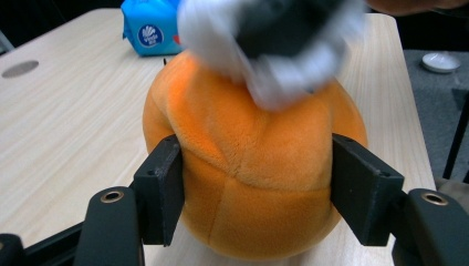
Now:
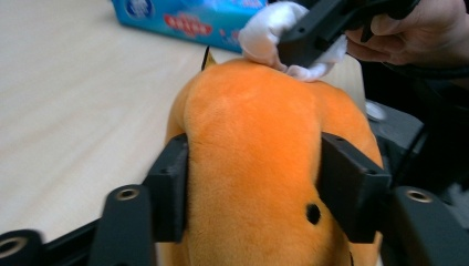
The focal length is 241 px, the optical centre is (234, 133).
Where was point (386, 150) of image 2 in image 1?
[465, 102]
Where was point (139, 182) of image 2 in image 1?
hidden
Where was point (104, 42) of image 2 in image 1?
[128, 78]
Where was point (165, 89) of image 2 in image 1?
hidden
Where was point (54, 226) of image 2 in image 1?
hidden
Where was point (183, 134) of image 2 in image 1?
on the gripper
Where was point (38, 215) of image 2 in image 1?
hidden
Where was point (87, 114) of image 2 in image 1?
[121, 148]
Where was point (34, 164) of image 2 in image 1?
[85, 202]
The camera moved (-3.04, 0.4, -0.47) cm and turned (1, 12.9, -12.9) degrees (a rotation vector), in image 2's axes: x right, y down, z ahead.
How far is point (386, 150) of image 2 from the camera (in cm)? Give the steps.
In image 1: (465, 102)
Lens distortion: small
With the camera's turn undone = (465, 102) rotated by (-1, -12.9, 12.9) degrees = (379, 149)
Shift in x = 379 - 386 = -7 px, too small to triangulate
Depth by eye ≈ 133.1 cm
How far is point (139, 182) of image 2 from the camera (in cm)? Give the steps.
In image 1: hidden, so can't triangulate
Depth by eye ≈ 16.3 cm
